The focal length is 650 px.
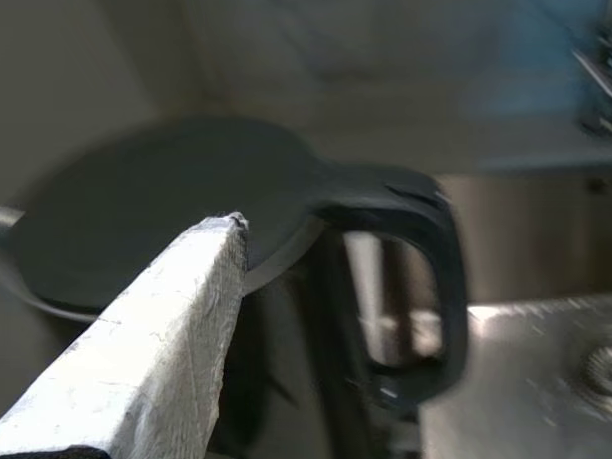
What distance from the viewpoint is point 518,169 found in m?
0.58

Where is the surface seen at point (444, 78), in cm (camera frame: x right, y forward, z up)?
(13.1, 60.2, 14.2)

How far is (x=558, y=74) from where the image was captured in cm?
59.0

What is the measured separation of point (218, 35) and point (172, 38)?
0.04 metres

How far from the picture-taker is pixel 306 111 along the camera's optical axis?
62.7 cm

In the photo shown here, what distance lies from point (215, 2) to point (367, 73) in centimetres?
14.0

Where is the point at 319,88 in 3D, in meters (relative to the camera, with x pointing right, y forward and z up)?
(0.016, 0.611, 0.129)

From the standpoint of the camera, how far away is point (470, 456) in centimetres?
58.2

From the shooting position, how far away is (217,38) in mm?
583

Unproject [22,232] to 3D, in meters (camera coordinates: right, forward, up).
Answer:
(-0.109, 0.281, -0.002)

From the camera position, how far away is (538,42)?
574 mm

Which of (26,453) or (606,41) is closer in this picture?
(26,453)

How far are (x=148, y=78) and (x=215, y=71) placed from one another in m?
0.06

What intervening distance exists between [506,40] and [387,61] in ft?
0.36

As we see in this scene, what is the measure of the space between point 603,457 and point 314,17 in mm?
474

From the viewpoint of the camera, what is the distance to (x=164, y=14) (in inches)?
22.58

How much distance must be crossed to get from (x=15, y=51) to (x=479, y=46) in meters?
0.37

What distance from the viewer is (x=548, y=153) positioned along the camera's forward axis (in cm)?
58.1

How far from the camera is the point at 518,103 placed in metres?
0.61

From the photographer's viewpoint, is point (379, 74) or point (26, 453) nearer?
point (26, 453)
